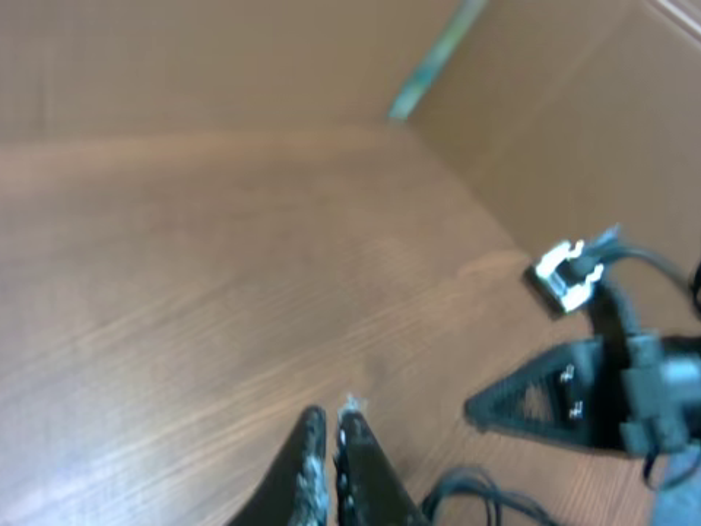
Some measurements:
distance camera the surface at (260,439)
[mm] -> 451 millimeters
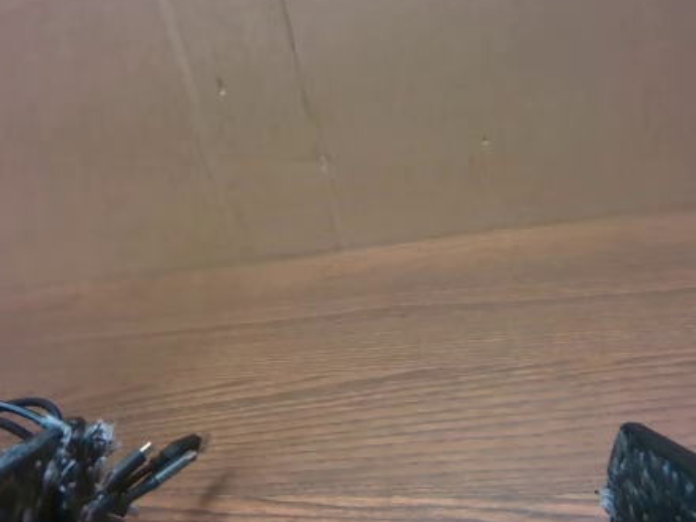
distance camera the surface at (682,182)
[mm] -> 546 millimeters
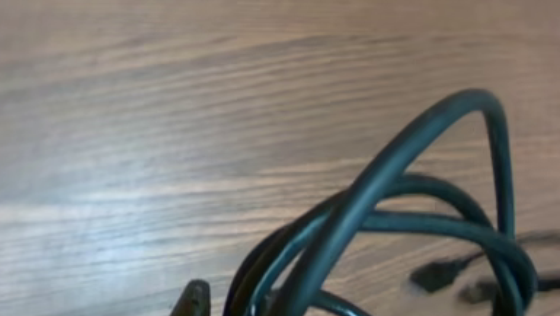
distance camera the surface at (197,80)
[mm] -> 371 millimeters
